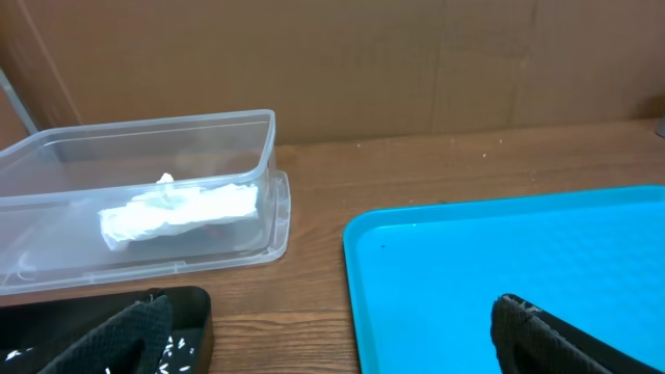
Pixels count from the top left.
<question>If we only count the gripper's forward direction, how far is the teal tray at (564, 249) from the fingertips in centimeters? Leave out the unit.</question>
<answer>20</answer>
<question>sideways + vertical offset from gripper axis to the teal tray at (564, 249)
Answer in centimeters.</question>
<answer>right: 23 / down: 13</answer>
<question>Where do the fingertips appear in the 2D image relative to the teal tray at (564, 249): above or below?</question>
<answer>below</answer>
